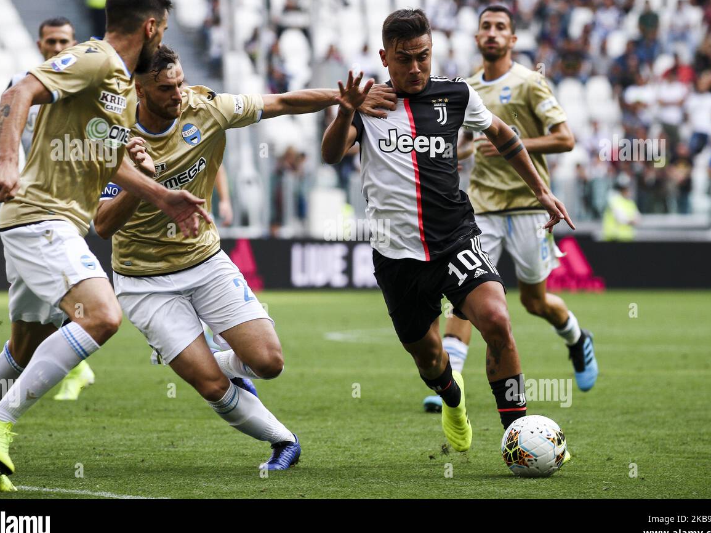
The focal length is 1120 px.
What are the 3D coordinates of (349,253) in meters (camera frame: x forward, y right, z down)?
(21.26, -0.10, -0.24)

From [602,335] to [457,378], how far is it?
7.59 meters

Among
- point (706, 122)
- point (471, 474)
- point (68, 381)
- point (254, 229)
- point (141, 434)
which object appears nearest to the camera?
point (471, 474)

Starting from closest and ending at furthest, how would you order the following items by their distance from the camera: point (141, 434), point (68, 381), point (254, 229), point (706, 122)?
point (141, 434) < point (68, 381) < point (254, 229) < point (706, 122)

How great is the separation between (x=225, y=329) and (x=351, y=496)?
1.38 metres

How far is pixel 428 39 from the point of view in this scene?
20.3 ft

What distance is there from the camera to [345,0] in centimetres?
2781

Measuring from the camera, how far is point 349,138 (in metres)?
6.20

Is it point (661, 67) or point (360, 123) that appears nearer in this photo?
point (360, 123)

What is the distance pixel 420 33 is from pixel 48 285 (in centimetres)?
238

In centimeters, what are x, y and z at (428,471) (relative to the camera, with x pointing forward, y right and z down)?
(601, 39, 110)

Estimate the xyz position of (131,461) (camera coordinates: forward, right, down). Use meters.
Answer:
(6.26, -1.25, 1.08)

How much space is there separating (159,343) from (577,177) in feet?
51.9

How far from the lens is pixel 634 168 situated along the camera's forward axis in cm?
2245

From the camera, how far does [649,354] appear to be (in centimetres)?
1231

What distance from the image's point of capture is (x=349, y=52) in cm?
2621

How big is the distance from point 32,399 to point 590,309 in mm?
13338

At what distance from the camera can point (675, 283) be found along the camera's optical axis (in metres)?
22.0

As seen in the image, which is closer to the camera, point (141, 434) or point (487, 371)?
point (487, 371)

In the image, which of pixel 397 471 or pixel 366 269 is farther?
pixel 366 269

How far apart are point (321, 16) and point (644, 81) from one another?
25.1 ft

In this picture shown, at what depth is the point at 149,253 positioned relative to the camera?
626 cm

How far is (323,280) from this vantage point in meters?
21.4
